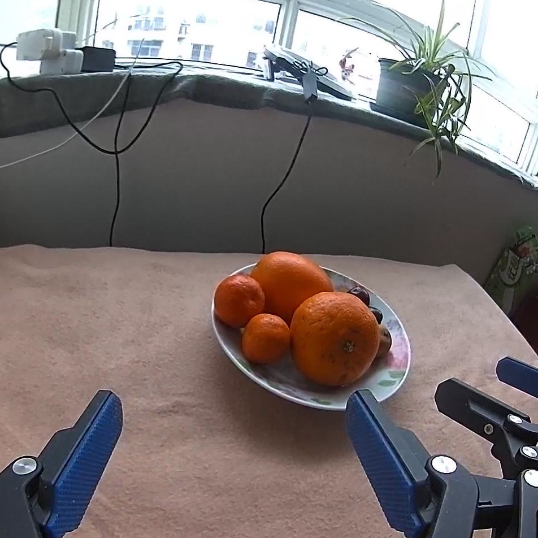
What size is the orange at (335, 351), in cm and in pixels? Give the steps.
Physical size ≈ 7.1 cm
Edges: (335, 291), (335, 386)
Apparent size = 386 − 291 = 95 px
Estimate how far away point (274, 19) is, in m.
0.94
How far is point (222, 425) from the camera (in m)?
0.24
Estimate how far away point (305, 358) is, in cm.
24.3
